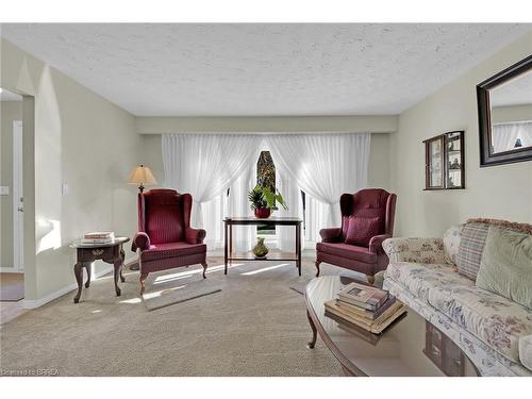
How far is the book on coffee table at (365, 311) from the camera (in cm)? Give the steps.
Edges: (336, 304), (396, 301)
Actual size ≈ 32.7 cm
Size in the image = √((396 - 336)² + (304 - 301)²) = 60 px
Focal length ≈ 270 px
Distance = focal length · actual size / size in the image = 270 · 32.7 / 60 = 147.2 cm
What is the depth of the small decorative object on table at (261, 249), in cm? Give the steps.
Edges: (260, 237), (260, 258)
Actual size ≈ 30.1 cm
Size in the image = 258 - 237 = 21 px
Distance = focal length · actual size / size in the image = 270 · 30.1 / 21 = 387.0 cm
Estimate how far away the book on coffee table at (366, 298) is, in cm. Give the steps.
Edges: (341, 289), (385, 303)
Actual size ≈ 26.1 cm
Size in the image = √((385 - 341)² + (303 - 289)²) = 46 px
Distance = focal length · actual size / size in the image = 270 · 26.1 / 46 = 153.2 cm
